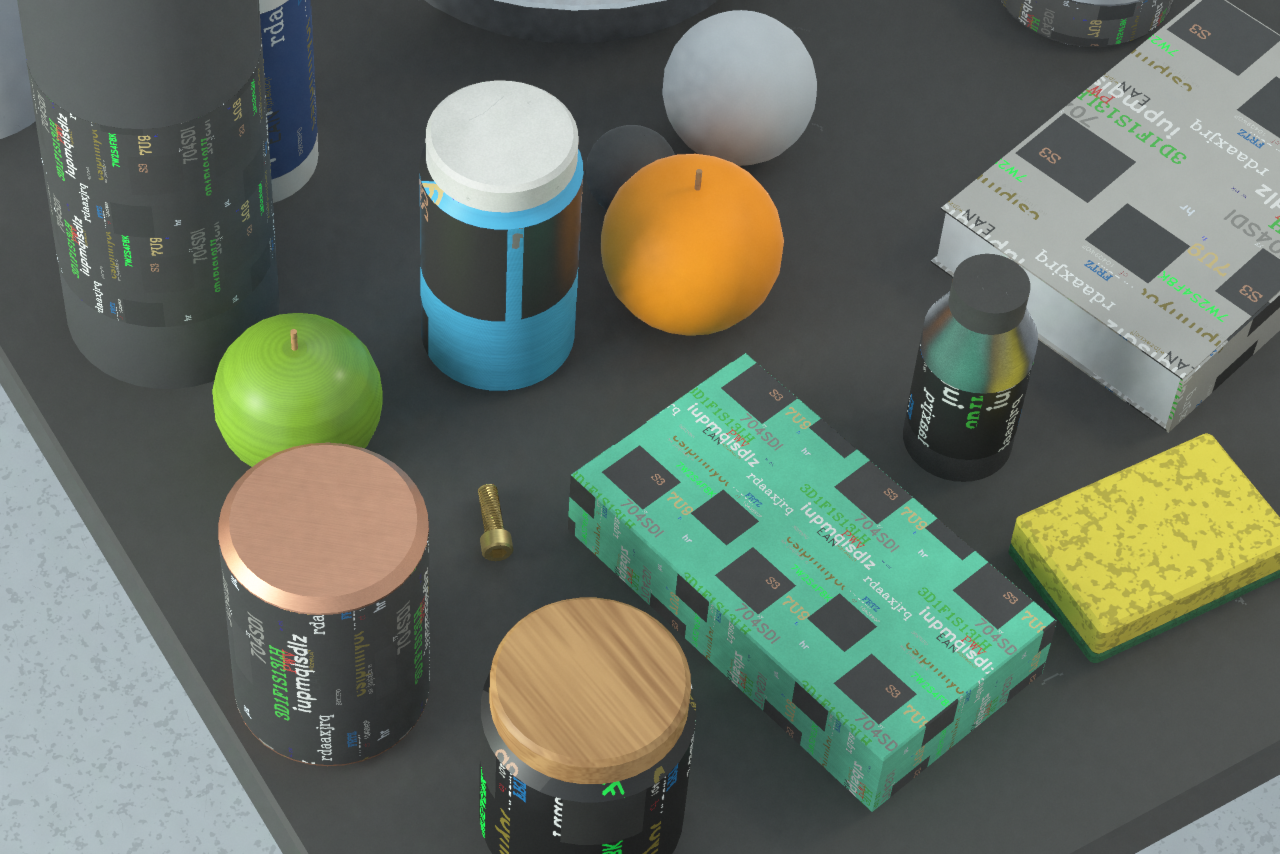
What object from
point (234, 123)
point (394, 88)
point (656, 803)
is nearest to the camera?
point (656, 803)

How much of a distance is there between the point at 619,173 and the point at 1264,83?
28.9cm

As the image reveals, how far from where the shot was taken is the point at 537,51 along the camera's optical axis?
1367 mm

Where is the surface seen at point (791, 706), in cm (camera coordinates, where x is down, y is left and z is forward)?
(10.5, -5.7, 113.9)

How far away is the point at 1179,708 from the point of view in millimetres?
1171

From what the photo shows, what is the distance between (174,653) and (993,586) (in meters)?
0.316

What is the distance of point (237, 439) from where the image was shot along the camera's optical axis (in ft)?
3.880

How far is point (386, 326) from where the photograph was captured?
1266 millimetres

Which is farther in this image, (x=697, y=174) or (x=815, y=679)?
(x=697, y=174)

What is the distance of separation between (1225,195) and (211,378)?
43.2 centimetres

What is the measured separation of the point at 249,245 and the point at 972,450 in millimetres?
299

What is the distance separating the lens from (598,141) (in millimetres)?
1293

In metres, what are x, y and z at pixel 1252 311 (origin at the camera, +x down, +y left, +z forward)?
(-0.047, -0.252, 1.249)

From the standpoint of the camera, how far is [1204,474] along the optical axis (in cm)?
121.0

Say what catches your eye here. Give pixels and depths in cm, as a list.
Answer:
- jar (586, 733): 103.8 cm
- sponge (1149, 547): 118.7 cm

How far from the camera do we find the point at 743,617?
1141mm

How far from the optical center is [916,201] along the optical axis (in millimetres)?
1323

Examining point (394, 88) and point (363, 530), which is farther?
point (394, 88)
